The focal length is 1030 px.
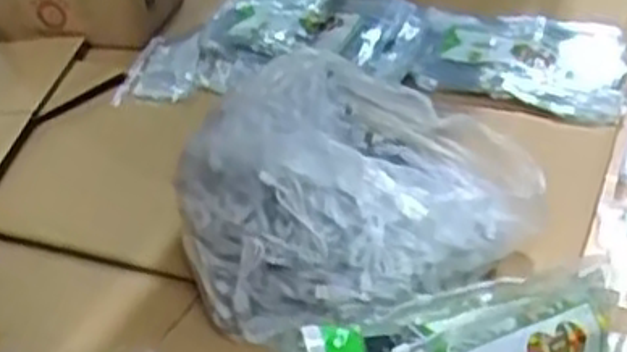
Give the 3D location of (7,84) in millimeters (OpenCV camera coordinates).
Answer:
(-432, -129, 1448)

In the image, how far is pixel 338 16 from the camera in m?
1.477

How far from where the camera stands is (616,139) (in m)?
1.321

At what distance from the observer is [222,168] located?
95.5 centimetres

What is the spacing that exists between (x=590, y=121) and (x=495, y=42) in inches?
7.74

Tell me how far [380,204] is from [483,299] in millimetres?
128

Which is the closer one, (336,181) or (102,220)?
(336,181)

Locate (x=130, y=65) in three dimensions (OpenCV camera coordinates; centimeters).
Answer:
(-26.4, -15.9, 147.8)

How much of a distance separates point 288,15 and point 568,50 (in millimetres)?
404

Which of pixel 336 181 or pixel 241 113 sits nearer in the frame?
pixel 336 181

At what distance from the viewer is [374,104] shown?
43.11 inches

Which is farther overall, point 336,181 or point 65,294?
point 65,294

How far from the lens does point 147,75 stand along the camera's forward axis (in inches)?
57.70

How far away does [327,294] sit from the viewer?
0.903m

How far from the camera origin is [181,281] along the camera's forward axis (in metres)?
1.012

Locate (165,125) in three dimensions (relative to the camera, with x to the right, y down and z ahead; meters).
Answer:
(-0.191, -0.066, 1.325)

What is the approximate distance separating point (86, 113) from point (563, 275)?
724mm

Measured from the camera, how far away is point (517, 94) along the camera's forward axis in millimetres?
1370

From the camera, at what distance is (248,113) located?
0.998 m

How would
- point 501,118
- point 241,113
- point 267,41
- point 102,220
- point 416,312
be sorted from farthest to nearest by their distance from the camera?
1. point 267,41
2. point 501,118
3. point 102,220
4. point 241,113
5. point 416,312

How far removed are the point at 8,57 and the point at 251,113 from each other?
2.254 ft

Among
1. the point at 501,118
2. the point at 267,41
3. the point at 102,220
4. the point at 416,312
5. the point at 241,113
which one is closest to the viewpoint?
the point at 416,312

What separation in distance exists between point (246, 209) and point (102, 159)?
0.341 m
